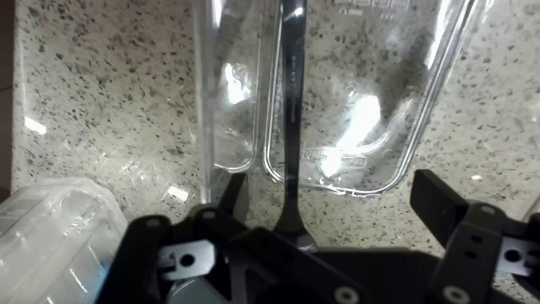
The image puts the surface at (524, 96) at a depth of 17.3 centimetres.
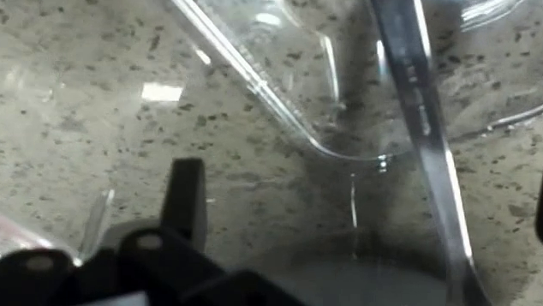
The image puts the shiny metal utensil handle at (404, 45) at a depth of 19.1 centimetres.
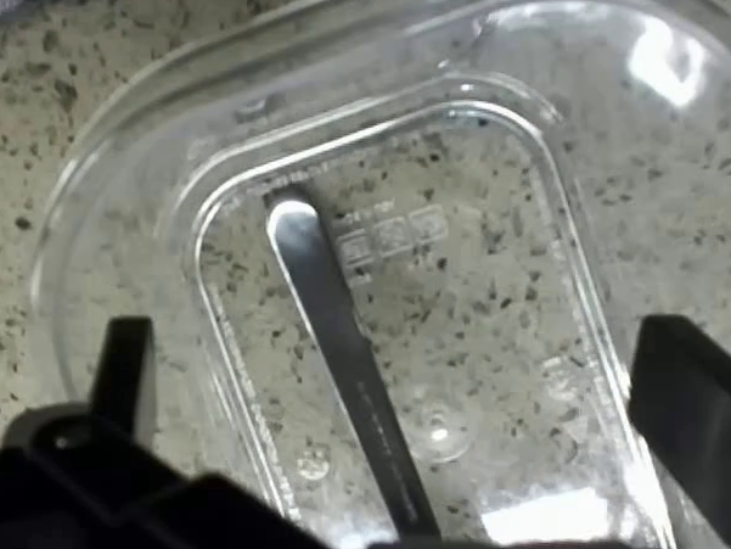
The image puts the surface at (650, 412) at a depth of 16.5 centimetres.
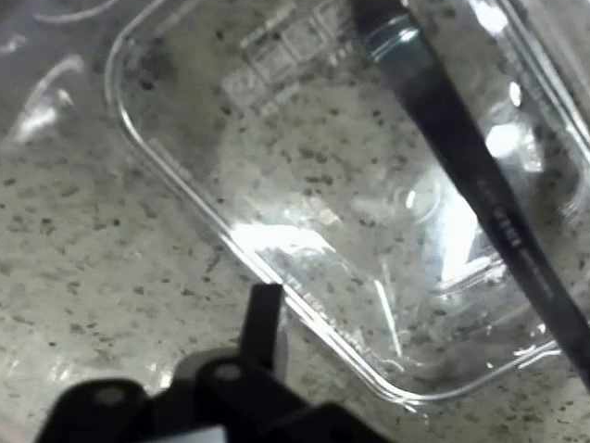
The image puts the slim dark utensil at (490, 192) at a depth of 18.3 centimetres.
